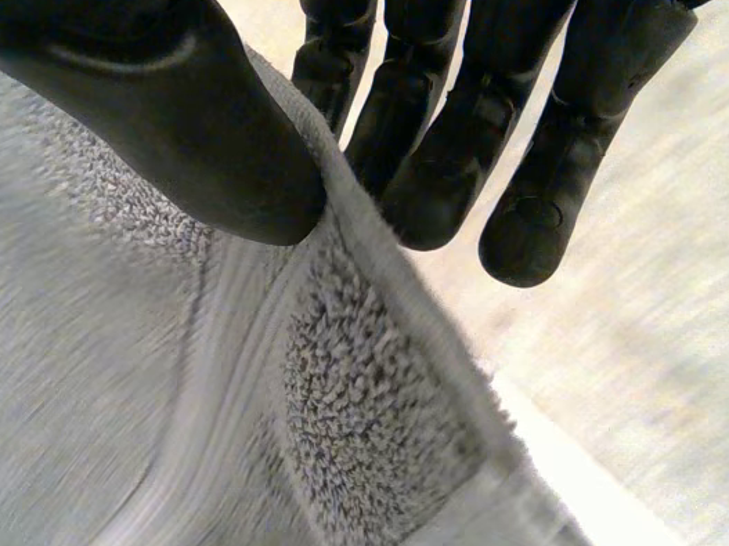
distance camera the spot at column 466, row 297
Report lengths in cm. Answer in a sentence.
Along the camera's viewing axis, the spot at column 466, row 297 is 71.9 cm out.
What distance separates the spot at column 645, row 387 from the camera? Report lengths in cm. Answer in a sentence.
As far as I can tell, the spot at column 645, row 387 is 61.3 cm from the camera.
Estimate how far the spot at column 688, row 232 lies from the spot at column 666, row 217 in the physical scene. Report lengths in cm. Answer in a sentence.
The distance from the spot at column 666, row 217 to the spot at column 688, row 232 is 2.6 cm.
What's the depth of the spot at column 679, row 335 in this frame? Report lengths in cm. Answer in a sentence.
Relative to the camera, the spot at column 679, row 335 sits at a depth of 58.7 cm.
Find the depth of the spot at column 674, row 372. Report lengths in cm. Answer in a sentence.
The estimated depth of the spot at column 674, row 372 from the camera is 59.4 cm.
